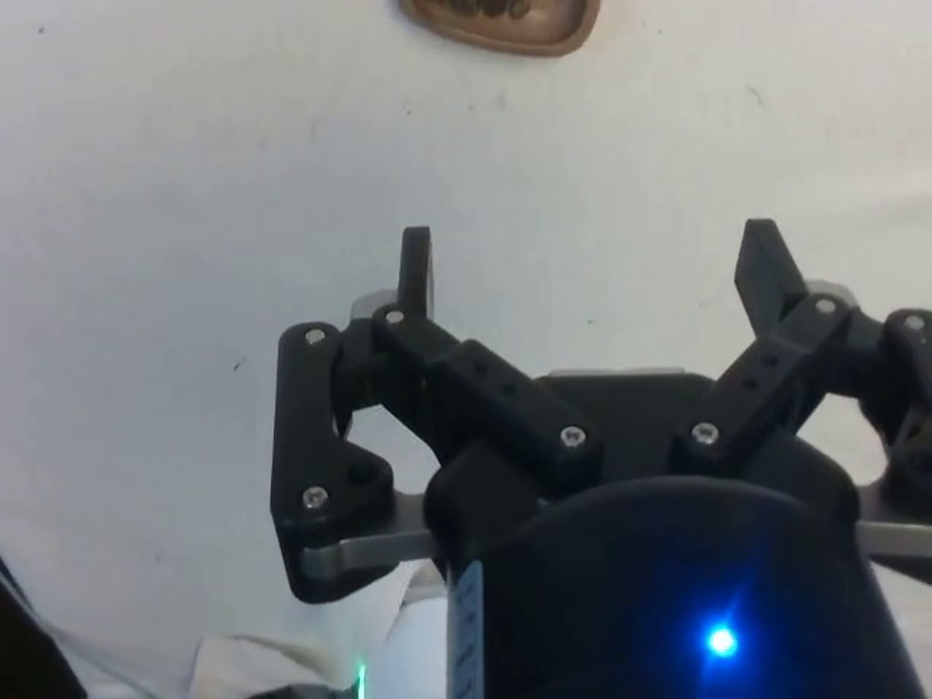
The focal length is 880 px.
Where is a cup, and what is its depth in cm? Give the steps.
Pixel: (503, 22)
Edge pixels: (427, 28), (591, 28)
Size in pixels = 591 − 427 = 164 px
Real size ≈ 8.0 cm
Distance = focal length × real size / size in pixels = 880 × 8.0 / 164 = 42.9 cm
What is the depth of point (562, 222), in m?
0.52
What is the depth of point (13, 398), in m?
0.60
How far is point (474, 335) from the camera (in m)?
0.57
